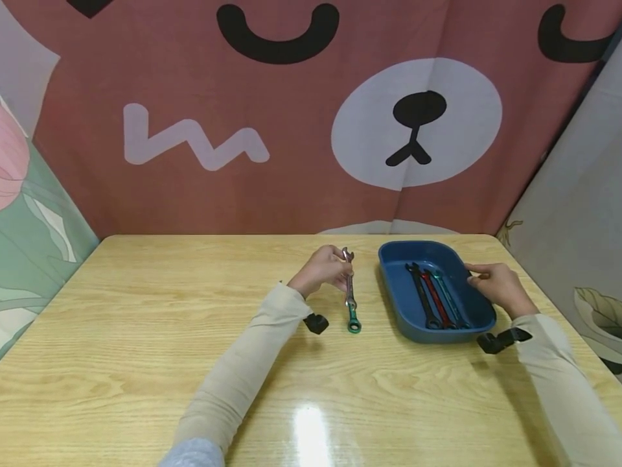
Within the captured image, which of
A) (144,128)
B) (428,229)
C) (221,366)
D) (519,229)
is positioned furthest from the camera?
(428,229)

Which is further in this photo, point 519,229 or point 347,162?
point 519,229

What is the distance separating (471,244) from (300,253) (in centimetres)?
42.3

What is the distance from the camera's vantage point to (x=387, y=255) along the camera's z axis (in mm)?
632

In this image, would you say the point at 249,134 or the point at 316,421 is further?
the point at 249,134

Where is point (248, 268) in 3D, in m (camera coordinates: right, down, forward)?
(-0.138, 0.085, 0.677)

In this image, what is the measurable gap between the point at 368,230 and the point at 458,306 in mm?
286

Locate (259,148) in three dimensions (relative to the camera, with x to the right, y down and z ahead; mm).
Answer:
(-102, -188, 609)

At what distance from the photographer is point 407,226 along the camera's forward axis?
808 mm

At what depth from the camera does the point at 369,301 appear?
618 mm

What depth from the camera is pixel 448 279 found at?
653mm

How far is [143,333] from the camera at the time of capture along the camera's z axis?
54.2cm

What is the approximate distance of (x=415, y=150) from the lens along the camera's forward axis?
2.082ft

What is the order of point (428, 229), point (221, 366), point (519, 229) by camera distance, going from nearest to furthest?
1. point (221, 366)
2. point (519, 229)
3. point (428, 229)

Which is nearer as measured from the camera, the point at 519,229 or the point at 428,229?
the point at 519,229

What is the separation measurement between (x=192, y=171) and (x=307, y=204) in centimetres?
26.4

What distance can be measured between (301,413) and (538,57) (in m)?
0.735

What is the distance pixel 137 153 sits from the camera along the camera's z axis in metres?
0.620

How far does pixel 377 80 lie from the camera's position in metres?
0.538

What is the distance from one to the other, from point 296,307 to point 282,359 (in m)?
0.127

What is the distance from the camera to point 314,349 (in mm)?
525

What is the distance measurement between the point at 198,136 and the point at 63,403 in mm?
533

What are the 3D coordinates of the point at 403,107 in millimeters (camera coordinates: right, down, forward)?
(173, -261, 575)
